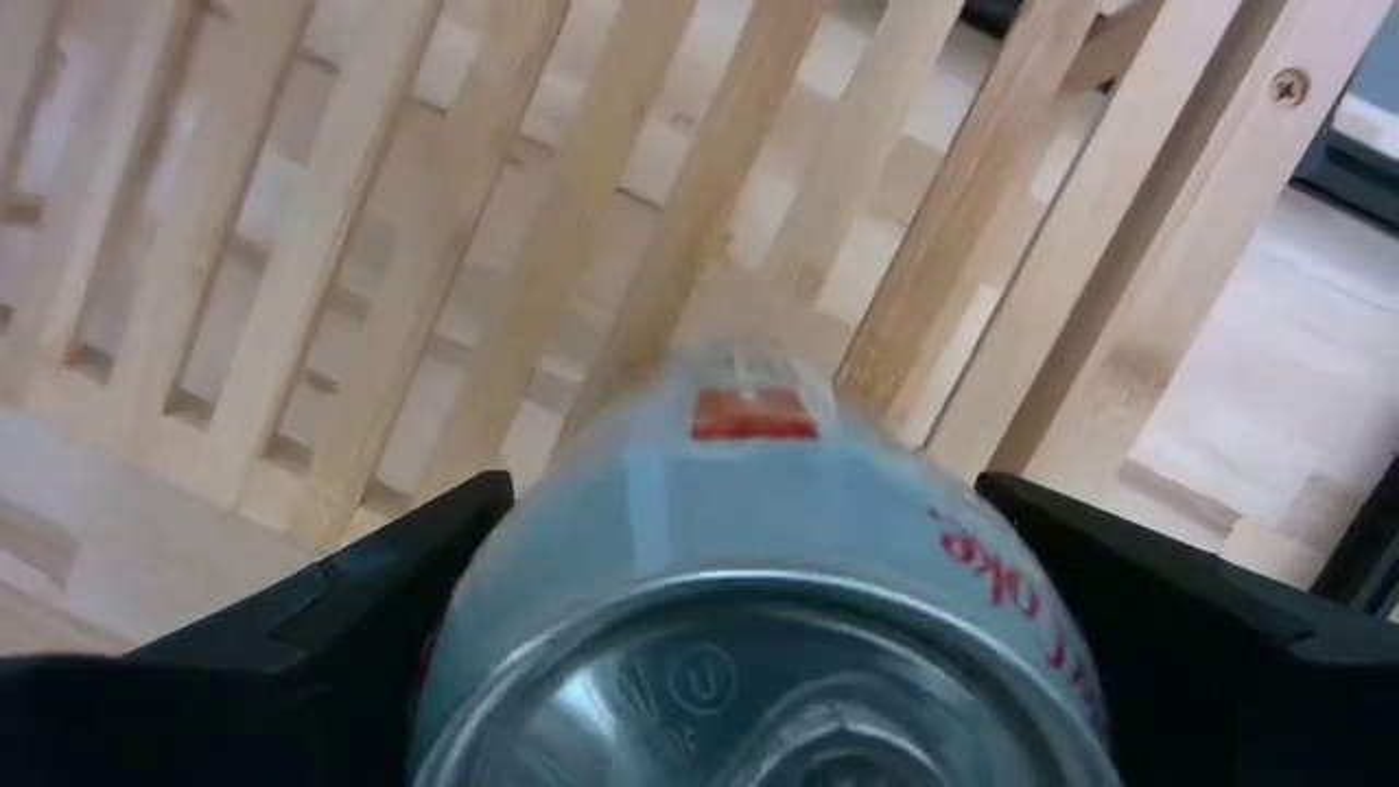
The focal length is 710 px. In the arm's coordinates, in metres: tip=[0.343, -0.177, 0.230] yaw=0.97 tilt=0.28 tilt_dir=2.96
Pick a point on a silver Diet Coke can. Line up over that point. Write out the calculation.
Silver Diet Coke can: pixel (763, 580)
Spot straight below the gripper: (764, 507)
Error right in the picture: about 0.001 m
Error up in the picture: about 0.008 m (measured in the arm's xy plane; from this camera angle, the point appears below the landing spot)
Picture right, in the arm's axes = (cos(yaw), sin(yaw)) = (cos(0.97), sin(0.97)) = (0.565, 0.825)
Picture up, in the arm's axes = (-sin(yaw), cos(yaw)) = (-0.825, 0.565)
Move = error right * picture right + error up * picture up = 0.001 * (0.565, 0.825) + 0.008 * (-0.825, 0.565) = (-0.006, 0.005) m
New position = tip + move = (0.343, -0.177) + (-0.006, 0.005) = (0.337, -0.172) m
Length of the move = sqrt((-0.006)^2 + 0.005^2) = 0.008 m
Already lined up (within 0.02 m)? 0.008 < 0.02, so yes
